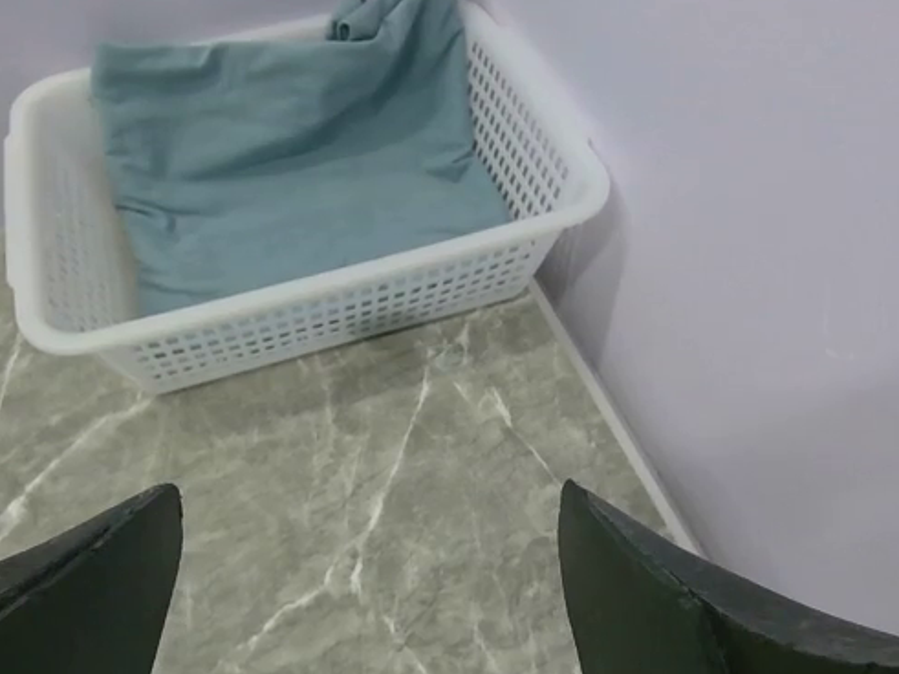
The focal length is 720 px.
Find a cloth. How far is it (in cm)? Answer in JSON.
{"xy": [270, 162], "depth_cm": 55.0}
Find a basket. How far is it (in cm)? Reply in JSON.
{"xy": [70, 262], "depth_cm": 45.1}
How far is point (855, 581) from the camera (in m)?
0.331
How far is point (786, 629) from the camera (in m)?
0.075
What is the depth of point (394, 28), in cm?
50.3
